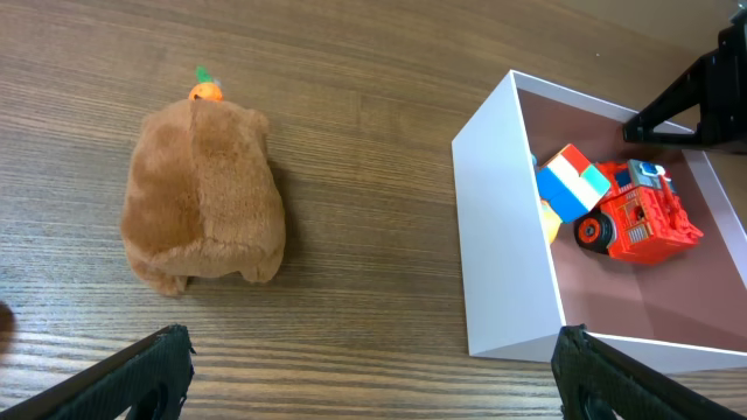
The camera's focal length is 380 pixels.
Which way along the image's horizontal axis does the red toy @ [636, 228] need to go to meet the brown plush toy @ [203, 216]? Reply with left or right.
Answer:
left
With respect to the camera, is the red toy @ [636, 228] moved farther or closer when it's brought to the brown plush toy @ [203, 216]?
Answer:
closer
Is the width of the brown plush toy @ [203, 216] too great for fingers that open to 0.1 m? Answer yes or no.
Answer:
no
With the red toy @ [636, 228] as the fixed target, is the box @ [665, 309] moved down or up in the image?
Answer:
up
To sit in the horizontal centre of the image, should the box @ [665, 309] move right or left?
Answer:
left
